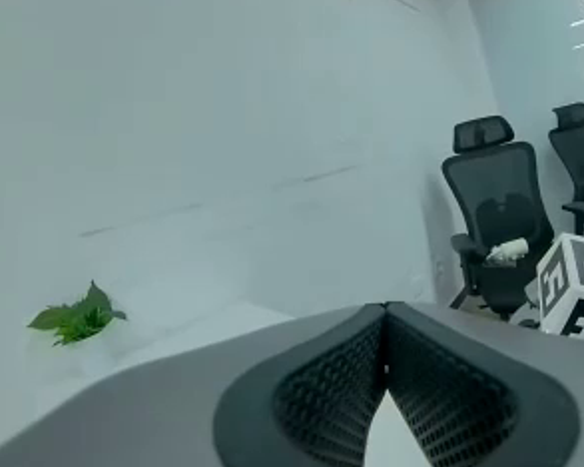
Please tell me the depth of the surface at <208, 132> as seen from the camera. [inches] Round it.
36 inches
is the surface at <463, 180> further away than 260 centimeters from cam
no
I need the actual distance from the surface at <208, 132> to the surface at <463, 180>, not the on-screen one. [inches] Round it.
51 inches
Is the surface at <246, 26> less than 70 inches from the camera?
yes
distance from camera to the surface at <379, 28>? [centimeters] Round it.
143 centimeters
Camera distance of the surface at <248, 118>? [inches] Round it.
39 inches
